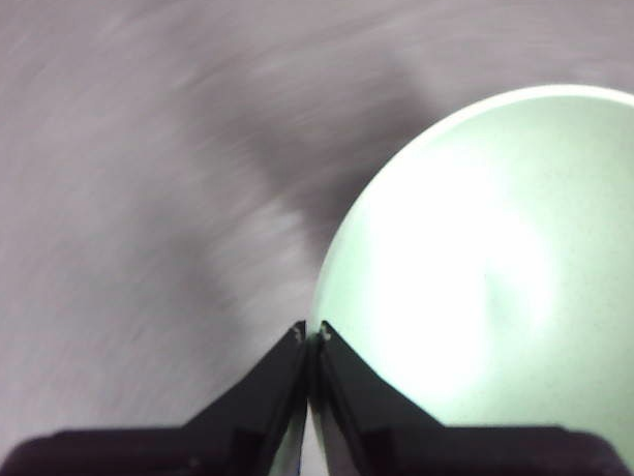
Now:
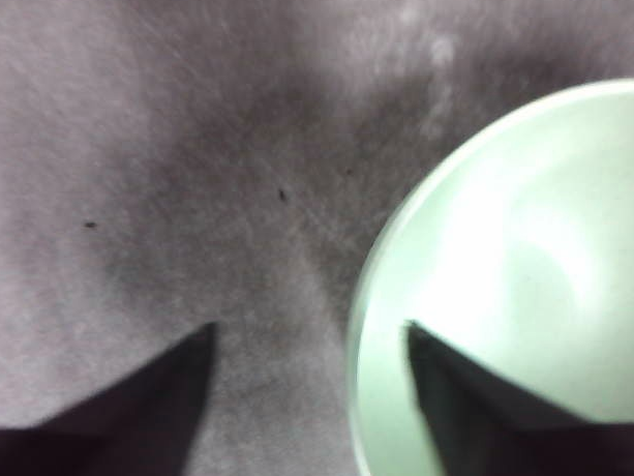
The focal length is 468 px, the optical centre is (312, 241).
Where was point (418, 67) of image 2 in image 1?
[278, 228]
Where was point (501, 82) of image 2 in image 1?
[319, 226]
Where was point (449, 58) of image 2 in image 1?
[292, 221]
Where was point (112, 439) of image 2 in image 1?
on the gripper
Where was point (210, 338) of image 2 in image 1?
on the gripper
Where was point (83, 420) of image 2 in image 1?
on the gripper
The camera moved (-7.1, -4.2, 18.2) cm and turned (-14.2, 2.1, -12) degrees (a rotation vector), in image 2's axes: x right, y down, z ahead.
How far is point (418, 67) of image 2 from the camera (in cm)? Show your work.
Same point in image 1: (278, 228)
Lens distortion: small
With the camera's turn undone = (278, 228) rotated by (14.2, -2.1, 12) degrees = (275, 100)
Parallax in x = 275 − 418 = -143 px
Pixels from centre = 275 − 312 = -37 px
Depth = (focal length × move right − pixels from centre × move ahead) / parallax = (468 × (-7.1) − (-37) × 18.2) / (-143) = (-3322.8 − (-673.4)) / (-143) = -2649.4 / (-143) = 18.5 cm
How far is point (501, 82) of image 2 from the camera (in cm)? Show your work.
Same point in image 1: (319, 226)
Lens distortion: small
With the camera's turn undone = (319, 226) rotated by (14.2, -2.1, 12) degrees = (317, 107)
Parallax in x = 317 − 501 = -184 px
Pixels from centre = 317 − 312 = 5 px
Depth = (focal length × move right − pixels from centre × move ahead) / parallax = (468 × (-7.1) − 5 × 18.2) / (-184) = (-3322.8 − 91) / (-184) = -3413.8 / (-184) = 18.6 cm
